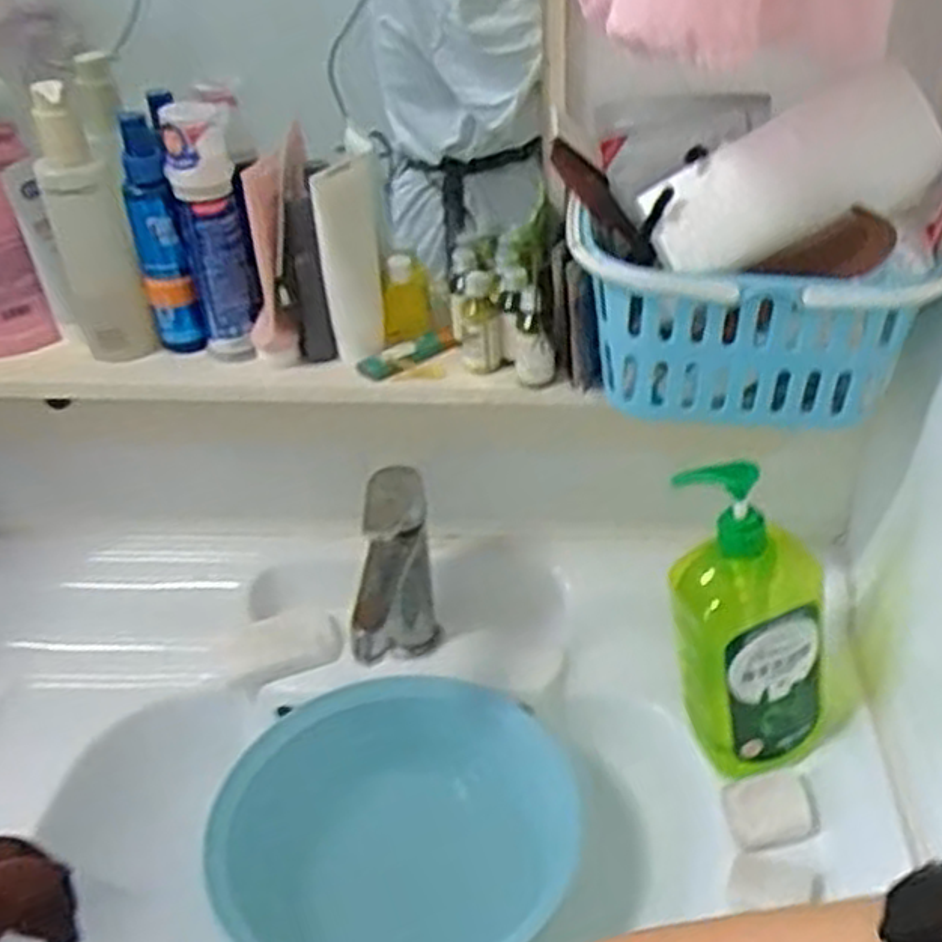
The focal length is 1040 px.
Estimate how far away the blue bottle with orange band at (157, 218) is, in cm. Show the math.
Edge pixels: (125, 113), (187, 353)
Real size: about 18.0 cm
Size in the image = sqrt((187 - 125)^2 + (353 - 113)^2) = 248 px
Distance = focal length * real size / size in the image = 1040 * 18.0 / 248 = 75.5 cm
